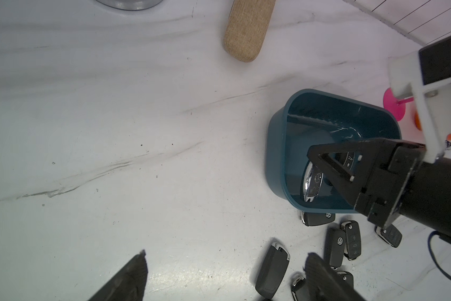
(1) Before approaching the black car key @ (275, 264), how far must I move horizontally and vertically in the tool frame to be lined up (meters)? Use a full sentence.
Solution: The alignment correction needed for the black car key @ (275, 264) in gripper coordinates is 0.090 meters right and 0.180 meters down.
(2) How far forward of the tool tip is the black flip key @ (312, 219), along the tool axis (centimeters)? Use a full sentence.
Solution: The remaining forward travel before the fingers are even with the black flip key @ (312, 219) is 17.1 centimeters.
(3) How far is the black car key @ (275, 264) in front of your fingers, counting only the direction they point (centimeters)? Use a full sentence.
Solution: Moving straight along its axis, the tool tip reaches the level of the black car key @ (275, 264) after 11.9 centimeters.
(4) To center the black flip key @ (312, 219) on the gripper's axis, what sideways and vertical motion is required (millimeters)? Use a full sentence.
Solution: To center the black flip key @ (312, 219) on the tool axis, the gripper moves 164 millimeters right and 141 millimeters down.
